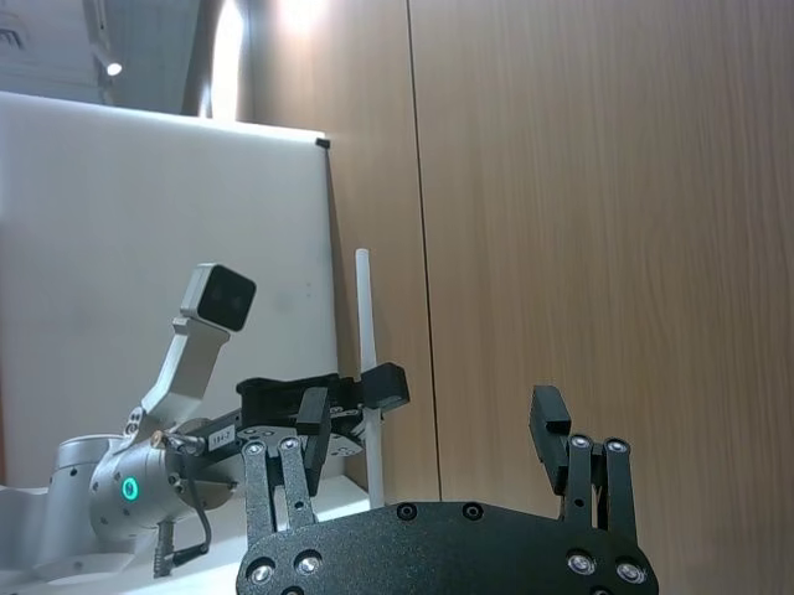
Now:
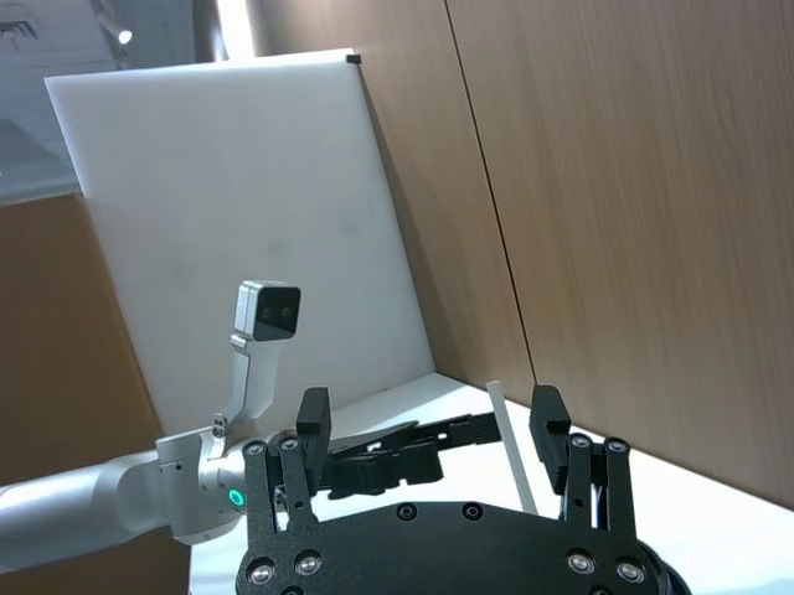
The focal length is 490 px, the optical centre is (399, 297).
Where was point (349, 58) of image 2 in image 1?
[318, 142]
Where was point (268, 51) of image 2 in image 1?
[248, 115]
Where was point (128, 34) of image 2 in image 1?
[118, 67]
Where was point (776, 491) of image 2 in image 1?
out of view
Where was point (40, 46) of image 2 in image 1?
[22, 56]
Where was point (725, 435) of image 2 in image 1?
out of view
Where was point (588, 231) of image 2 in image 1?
[514, 367]
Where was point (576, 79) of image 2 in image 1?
[522, 217]
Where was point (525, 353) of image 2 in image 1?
[435, 478]
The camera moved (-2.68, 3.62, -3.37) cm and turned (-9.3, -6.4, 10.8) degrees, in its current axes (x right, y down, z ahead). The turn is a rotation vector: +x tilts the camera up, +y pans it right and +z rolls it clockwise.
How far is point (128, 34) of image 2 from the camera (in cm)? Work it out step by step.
Match in image 1: (118, 67)
Lens distortion: small
Without the rotation = (118, 67) rotated by (9.3, 6.4, -10.8) degrees = (122, 36)
Disparity in x = 122 − 128 = -6 px, too small to triangulate
Estimated depth ≈ 316.4 cm
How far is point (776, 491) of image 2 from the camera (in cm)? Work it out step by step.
Match in image 1: out of view, so can't triangulate
Estimated depth ≈ 42.1 cm
